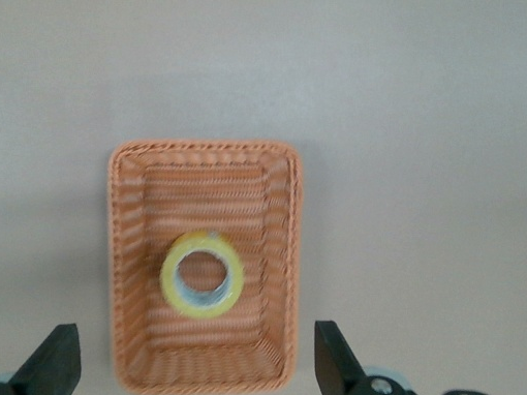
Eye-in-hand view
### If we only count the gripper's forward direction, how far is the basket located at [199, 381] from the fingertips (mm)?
346 mm

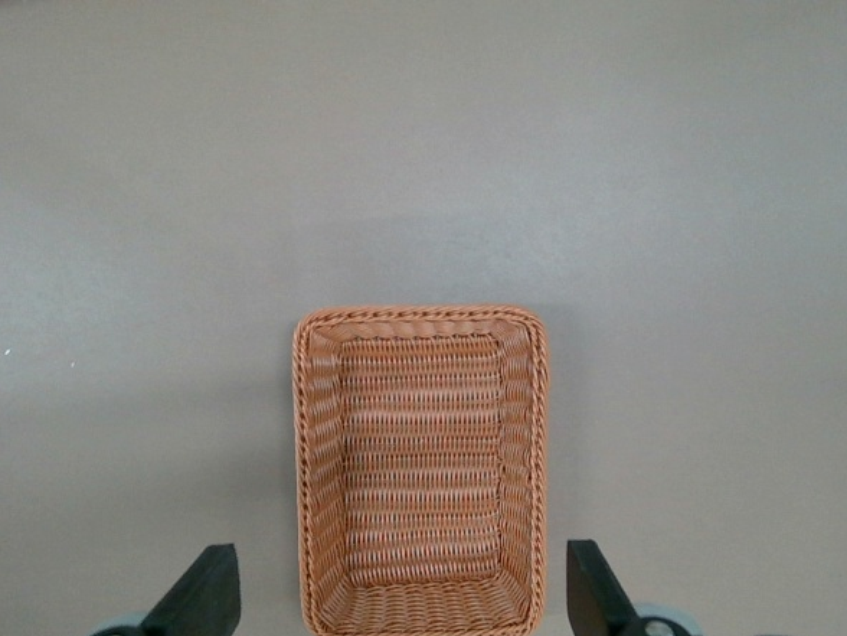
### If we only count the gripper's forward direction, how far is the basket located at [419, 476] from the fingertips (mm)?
416 mm

